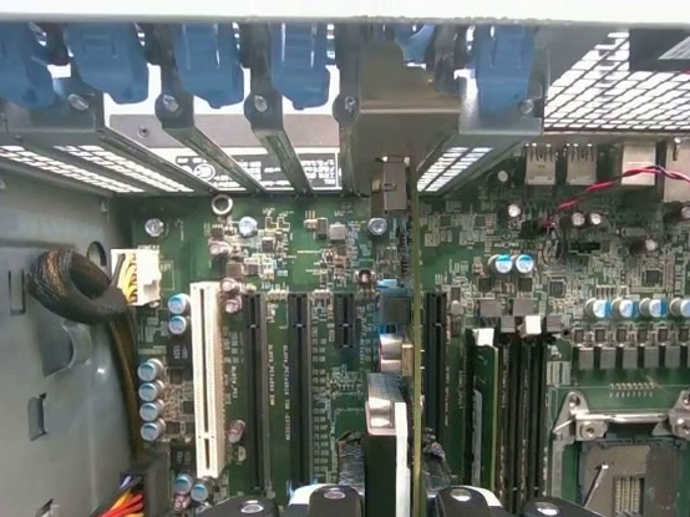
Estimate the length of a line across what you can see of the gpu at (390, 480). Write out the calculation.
Real size ≈ 1.2 cm
Edges: (365, 481), (410, 480)
Size in pixels = sqrt((410 - 365)^2 + (481 - 480)^2) = 45 px
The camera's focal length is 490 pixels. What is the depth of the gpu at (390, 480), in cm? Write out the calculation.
Distance = focal length * real size / size in pixels = 490 * 1.2 / 45 = 13.1 cm
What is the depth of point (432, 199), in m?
0.222
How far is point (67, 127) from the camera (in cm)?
11.0
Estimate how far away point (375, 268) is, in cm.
22.4
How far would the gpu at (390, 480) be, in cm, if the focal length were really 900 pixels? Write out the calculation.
Distance = focal length * real size / size in pixels = 900 * 1.2 / 45 = 24.0 cm
